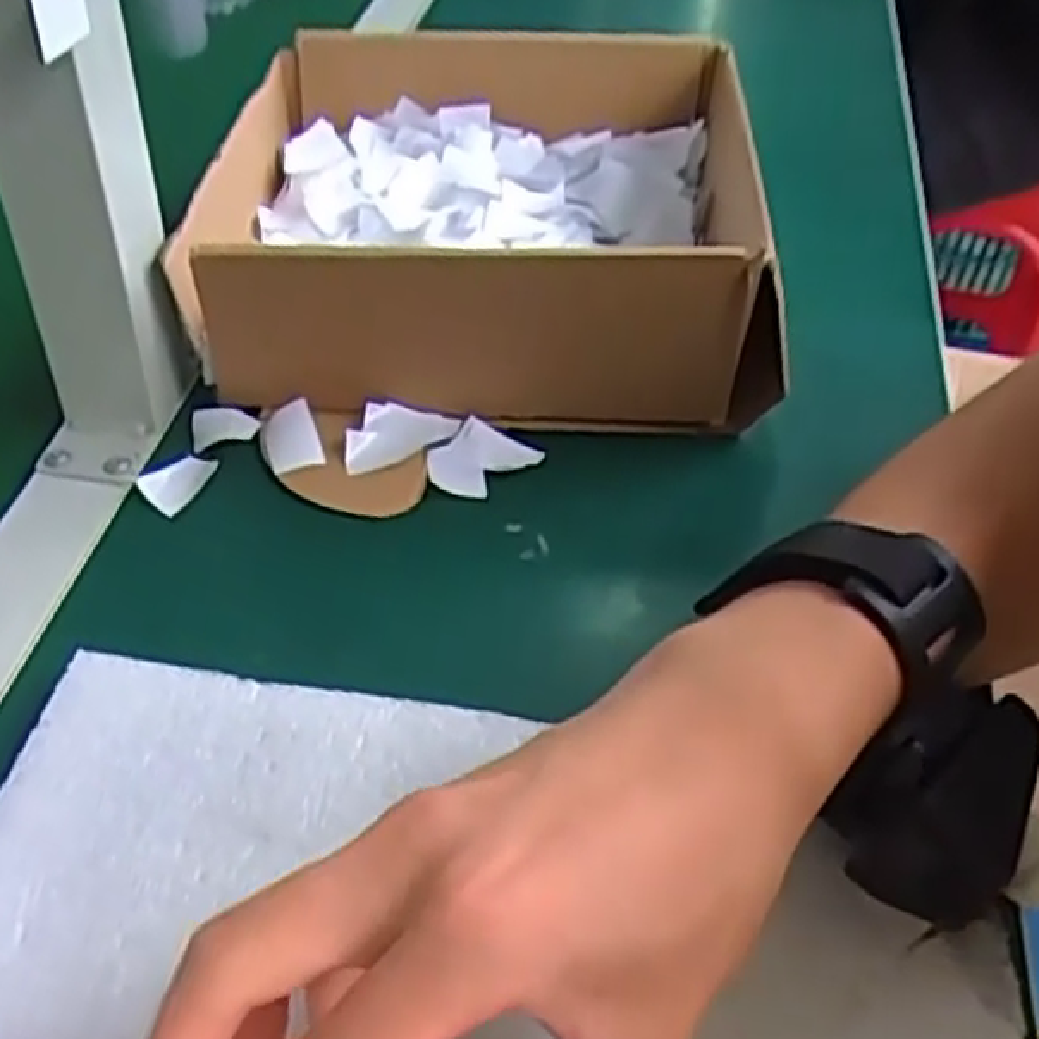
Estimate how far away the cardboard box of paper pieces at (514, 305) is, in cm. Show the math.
Edge pixels: (161, 262), (780, 274)
True size: about 26.4 cm
Size in the image = sqrt((780 - 161)^2 + (274 - 262)^2) = 619 px
Focal length: about 1150 px
Distance from the camera = focal length * true size / size in the image = 1150 * 26.4 / 619 = 49.0 cm
